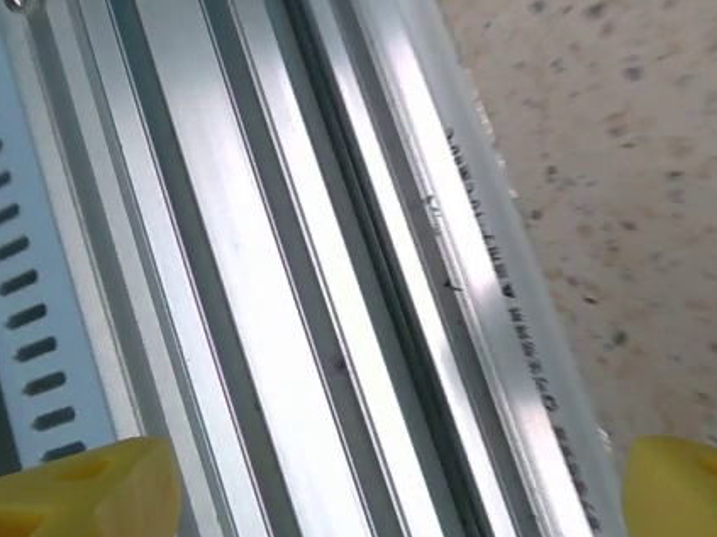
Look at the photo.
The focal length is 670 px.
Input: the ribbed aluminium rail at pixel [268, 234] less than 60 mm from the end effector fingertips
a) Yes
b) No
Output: b
